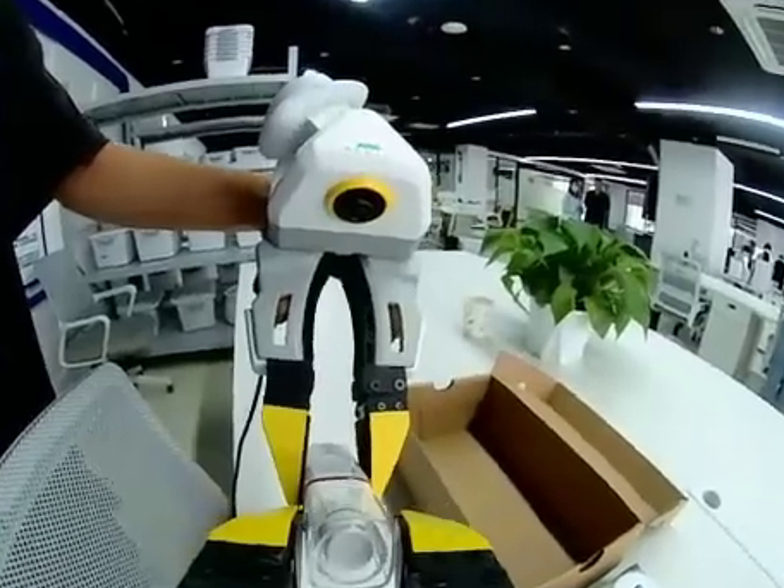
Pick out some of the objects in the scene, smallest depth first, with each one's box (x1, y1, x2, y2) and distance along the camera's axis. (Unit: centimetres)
- green potted plant: [483, 215, 655, 352], 57.9 cm
- gray mesh chair: [33, 251, 174, 392], 156.3 cm
- white storage bin: [205, 24, 254, 79], 157.4 cm
- metal storage shelf: [84, 74, 292, 124], 181.3 cm
- white storage bin: [89, 229, 132, 268], 187.7 cm
- white storage bin: [134, 230, 179, 261], 196.4 cm
- metal storage shelf: [86, 246, 256, 284], 210.7 cm
- white storage bin: [186, 230, 225, 251], 211.9 cm
- white storage bin: [172, 291, 215, 332], 236.0 cm

